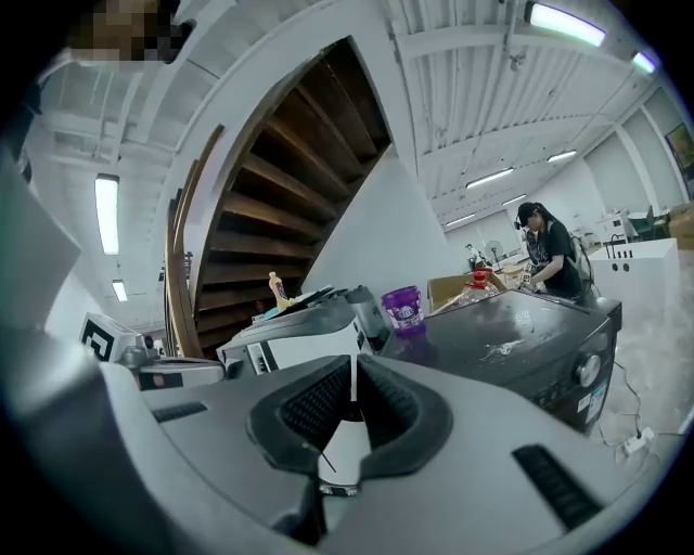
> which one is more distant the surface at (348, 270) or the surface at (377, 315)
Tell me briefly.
The surface at (348, 270) is deeper.
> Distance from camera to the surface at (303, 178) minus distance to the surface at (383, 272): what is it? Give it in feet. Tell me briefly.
Roughly -1.6 feet.
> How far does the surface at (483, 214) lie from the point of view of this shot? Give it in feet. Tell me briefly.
Roughly 12.7 feet.
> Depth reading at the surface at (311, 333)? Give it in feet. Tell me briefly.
Maybe 1.8 feet.
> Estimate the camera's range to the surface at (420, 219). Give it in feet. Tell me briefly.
Maybe 5.3 feet.
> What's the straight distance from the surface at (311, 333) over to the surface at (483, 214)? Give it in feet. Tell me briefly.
Roughly 18.3 feet.
